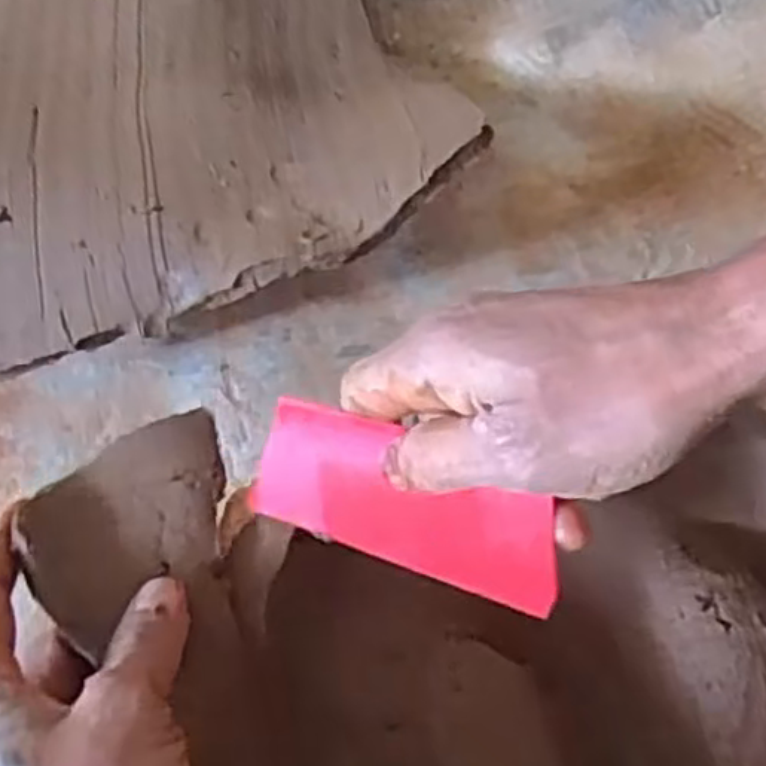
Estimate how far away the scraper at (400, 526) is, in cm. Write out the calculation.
Endpoints: (263, 447), (556, 555)
Real size: about 10.8 cm
Size in the image = sqrt((556 - 263)^2 + (555 - 447)^2) = 312 px
Focal length: about 970 px
Depth = focal length * real size / size in the image = 970 * 10.8 / 312 = 33.6 cm
